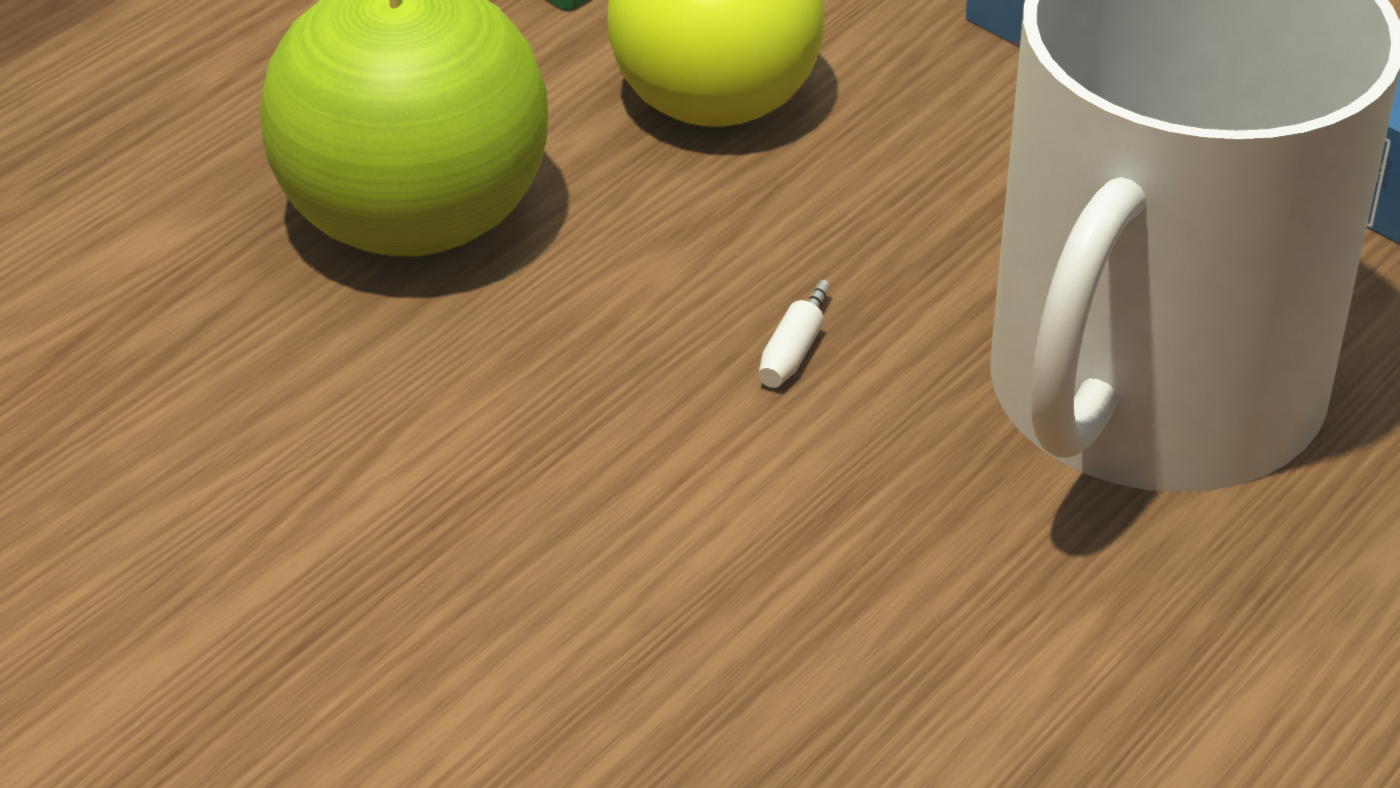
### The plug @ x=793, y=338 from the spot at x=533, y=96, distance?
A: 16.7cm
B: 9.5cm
B

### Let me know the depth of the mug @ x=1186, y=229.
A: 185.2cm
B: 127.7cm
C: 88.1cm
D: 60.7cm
D

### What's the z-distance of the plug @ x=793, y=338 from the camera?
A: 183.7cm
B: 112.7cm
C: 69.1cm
C

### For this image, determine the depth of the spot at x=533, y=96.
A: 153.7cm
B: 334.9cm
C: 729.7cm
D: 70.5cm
D

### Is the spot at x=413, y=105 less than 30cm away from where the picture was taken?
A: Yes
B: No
B

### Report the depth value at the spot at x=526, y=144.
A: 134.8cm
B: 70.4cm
B

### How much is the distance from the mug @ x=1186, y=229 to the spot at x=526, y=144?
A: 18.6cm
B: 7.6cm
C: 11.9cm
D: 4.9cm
A

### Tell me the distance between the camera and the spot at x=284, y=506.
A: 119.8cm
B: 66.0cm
B

